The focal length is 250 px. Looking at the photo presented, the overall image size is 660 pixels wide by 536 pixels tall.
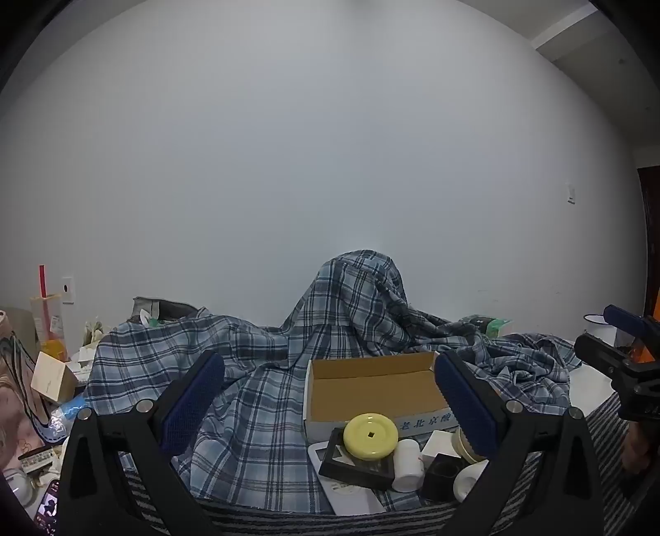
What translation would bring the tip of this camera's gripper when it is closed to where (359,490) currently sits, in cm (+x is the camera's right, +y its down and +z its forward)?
(2.8, 15.9, 4.0)

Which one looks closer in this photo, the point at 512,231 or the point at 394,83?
the point at 394,83

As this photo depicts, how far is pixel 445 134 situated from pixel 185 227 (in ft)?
2.638

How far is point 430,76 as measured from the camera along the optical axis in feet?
1.989

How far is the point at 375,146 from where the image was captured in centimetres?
61.7

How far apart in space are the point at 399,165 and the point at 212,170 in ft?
1.648

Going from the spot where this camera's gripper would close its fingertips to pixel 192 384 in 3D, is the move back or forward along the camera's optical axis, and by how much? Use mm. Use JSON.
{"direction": "back", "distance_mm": 53}

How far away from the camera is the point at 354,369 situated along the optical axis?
43.9 cm

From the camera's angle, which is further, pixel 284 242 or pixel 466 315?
pixel 466 315

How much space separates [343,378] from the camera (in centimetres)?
43.8

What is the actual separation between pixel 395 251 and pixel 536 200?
2.211 feet

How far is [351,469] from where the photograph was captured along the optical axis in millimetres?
179

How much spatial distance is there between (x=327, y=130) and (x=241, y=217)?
324mm

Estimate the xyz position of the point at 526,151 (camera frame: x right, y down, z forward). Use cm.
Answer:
(77.9, -50.3, 68.2)

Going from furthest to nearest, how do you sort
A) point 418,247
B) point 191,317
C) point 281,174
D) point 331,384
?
1. point 418,247
2. point 281,174
3. point 191,317
4. point 331,384

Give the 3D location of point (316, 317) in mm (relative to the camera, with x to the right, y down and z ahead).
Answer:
(-24, 72, 467)

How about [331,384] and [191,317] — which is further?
[191,317]

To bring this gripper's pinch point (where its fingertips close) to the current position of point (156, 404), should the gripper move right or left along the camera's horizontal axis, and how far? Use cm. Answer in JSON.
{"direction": "left", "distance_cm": 5.7}

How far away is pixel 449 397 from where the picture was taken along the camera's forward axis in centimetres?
8.9

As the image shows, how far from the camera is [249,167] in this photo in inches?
22.95

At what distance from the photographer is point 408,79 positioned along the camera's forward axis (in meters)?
0.601

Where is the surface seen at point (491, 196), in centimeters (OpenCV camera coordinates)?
(53.2, -26.9, 67.7)

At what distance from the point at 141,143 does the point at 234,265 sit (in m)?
0.504

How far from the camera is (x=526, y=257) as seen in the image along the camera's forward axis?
0.721m

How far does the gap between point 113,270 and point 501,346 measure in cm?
101.7

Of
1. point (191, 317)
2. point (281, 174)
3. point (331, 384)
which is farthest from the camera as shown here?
point (281, 174)

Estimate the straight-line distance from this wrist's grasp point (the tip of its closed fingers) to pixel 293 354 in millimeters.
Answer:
343
